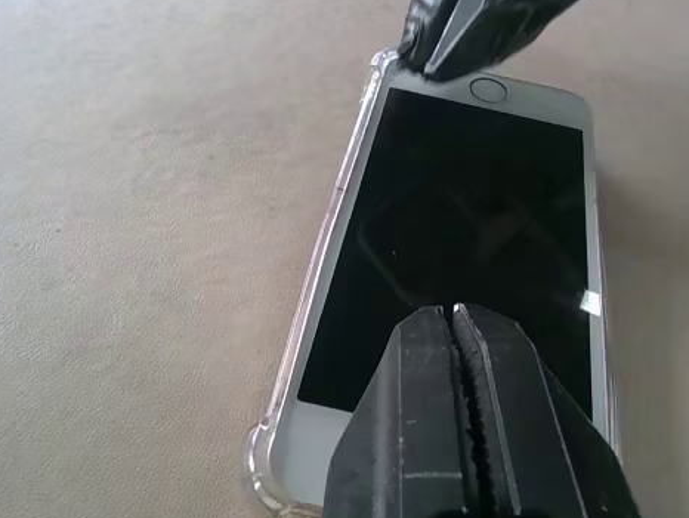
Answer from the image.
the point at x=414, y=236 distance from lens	13.0cm
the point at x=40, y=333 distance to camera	11.0cm
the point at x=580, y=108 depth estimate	16.4cm
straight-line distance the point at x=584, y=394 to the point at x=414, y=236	4.9cm
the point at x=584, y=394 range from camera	10.7cm
